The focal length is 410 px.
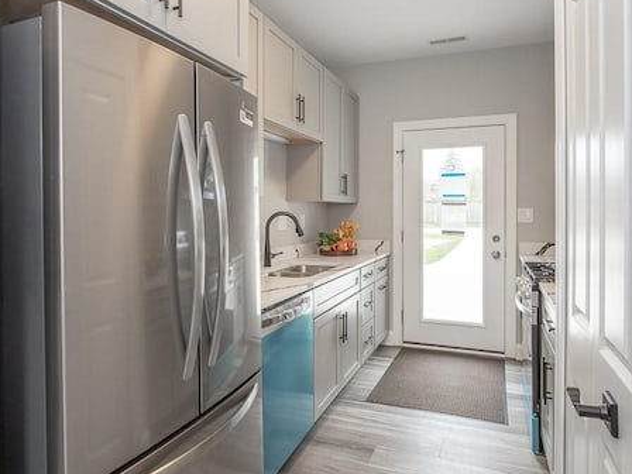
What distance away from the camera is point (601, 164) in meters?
0.84

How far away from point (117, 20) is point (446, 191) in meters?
3.20

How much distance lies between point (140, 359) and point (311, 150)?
257 centimetres

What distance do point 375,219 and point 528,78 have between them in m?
1.87

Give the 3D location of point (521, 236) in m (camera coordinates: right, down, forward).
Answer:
(1.84, -0.01, 3.61)

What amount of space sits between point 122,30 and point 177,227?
511mm

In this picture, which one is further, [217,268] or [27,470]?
[217,268]

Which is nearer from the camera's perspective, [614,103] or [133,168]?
[614,103]

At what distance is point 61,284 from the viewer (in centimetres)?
91

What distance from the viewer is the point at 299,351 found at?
222 cm

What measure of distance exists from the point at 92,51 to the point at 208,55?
0.61m

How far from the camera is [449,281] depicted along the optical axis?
3.88 meters

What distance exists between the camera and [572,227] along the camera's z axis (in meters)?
1.15

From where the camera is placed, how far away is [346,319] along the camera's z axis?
2.95 meters

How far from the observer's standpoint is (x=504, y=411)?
108 inches

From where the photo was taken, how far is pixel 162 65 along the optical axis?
1.12 meters

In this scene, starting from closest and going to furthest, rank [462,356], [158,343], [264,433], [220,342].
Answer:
[158,343] < [220,342] < [264,433] < [462,356]

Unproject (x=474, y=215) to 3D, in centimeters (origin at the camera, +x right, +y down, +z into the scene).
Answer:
(147, -21, 373)

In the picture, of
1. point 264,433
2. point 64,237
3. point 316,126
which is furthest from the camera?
point 316,126

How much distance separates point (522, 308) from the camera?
2.38 meters

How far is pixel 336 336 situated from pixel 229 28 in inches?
76.4

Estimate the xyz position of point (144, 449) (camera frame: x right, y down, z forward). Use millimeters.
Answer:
(-437, 543, 1129)

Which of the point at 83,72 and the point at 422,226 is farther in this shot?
the point at 422,226
